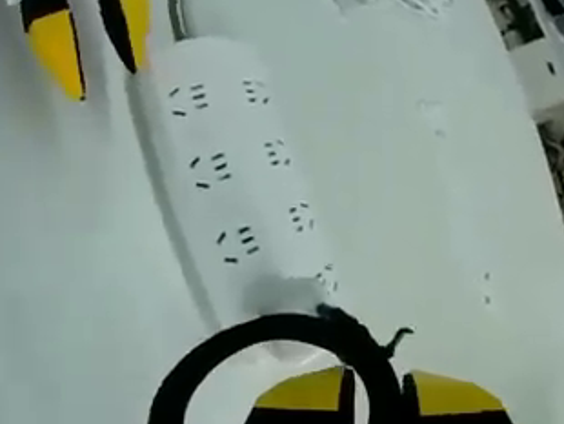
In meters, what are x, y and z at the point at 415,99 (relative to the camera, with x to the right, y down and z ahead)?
(0.158, -0.139, 0.435)

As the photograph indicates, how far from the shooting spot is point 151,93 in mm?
240

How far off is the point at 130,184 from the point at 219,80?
10.4 centimetres

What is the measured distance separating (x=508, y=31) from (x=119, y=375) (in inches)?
131.96

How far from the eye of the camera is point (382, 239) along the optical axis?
0.341 metres

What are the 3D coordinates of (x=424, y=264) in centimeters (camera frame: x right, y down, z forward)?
(14.4, 5.5, 37.1)

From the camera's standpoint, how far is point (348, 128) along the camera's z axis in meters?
0.347

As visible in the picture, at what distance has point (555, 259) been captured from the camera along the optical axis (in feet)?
2.292

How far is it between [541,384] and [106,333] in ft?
2.181

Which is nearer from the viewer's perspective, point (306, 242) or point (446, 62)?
point (306, 242)

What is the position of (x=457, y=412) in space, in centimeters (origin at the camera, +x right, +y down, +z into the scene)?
(4.3, 5.3, 8.3)

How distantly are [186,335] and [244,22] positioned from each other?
0.244m

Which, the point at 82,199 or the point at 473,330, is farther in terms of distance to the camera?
the point at 473,330

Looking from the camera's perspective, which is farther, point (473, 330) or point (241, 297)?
point (473, 330)

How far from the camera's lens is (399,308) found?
1.088 feet

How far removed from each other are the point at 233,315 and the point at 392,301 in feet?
0.516

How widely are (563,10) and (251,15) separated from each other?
2.949 meters

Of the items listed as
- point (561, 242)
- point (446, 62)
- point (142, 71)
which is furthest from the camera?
point (561, 242)

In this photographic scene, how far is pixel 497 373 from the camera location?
1.367ft

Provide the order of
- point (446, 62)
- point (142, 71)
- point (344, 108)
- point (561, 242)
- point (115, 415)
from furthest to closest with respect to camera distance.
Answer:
point (561, 242)
point (446, 62)
point (344, 108)
point (142, 71)
point (115, 415)

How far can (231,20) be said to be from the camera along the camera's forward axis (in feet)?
0.952

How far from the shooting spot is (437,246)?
39.1 cm

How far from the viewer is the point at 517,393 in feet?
1.463
